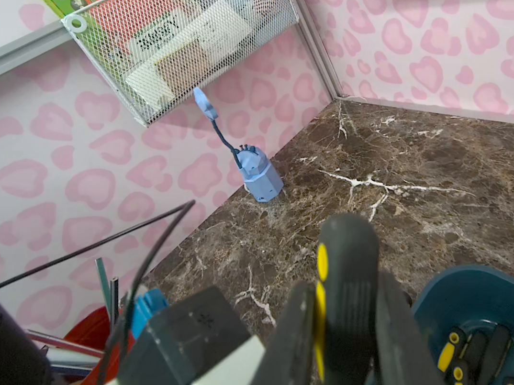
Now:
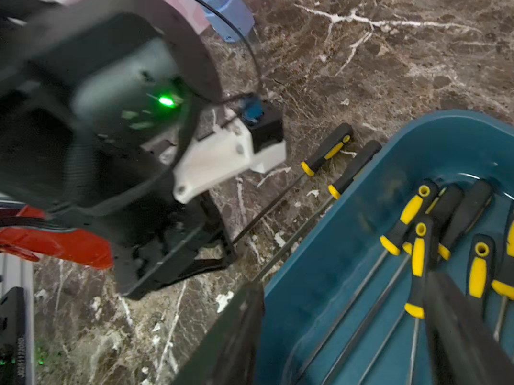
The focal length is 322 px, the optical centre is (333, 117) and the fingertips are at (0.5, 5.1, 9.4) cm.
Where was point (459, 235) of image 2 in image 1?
[490, 379]
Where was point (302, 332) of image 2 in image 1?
out of view
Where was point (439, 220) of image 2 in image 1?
[472, 364]
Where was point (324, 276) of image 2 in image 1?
out of view
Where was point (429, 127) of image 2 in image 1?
[450, 280]
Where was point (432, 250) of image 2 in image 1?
out of view
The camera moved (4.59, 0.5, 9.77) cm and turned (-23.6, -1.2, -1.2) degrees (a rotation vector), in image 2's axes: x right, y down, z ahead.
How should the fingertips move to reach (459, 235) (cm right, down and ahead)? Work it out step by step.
Same point in image 1: (490, 379)
Lens distortion: small, but non-square pixels can throw off triangulation
Estimated depth ≈ 23.0 cm
Right of the camera ≈ 9.0 cm
Down from the camera ≈ 7.9 cm
Offset = (right, down, depth) - fingertips = (9.0, 7.9, 23.0) - (0.5, 5.1, 9.4) = (8.5, 2.8, 13.6) cm
If I closed now, would that point be between the fingertips? no
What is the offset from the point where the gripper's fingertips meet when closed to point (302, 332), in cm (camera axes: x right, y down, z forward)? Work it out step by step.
Same point in image 1: out of view, so can't triangulate
Estimated depth ≈ 24.2 cm
Right of the camera ≈ -2.3 cm
Down from the camera ≈ 15.1 cm
Offset = (right, down, depth) - fingertips = (-2.3, 15.1, 24.2) - (0.5, 5.1, 9.4) = (-2.8, 10.0, 14.8) cm
If I closed now, would that point be between the fingertips? no
